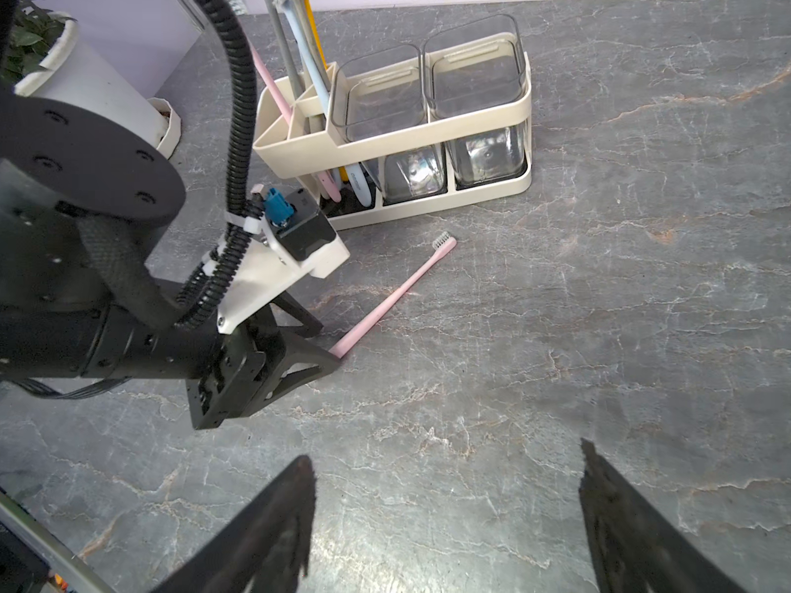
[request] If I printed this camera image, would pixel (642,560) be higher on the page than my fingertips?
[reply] No
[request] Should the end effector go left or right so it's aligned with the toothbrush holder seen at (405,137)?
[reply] Left
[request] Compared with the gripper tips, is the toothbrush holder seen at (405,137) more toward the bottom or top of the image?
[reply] Top
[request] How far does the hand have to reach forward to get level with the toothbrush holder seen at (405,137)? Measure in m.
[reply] ~0.228 metres
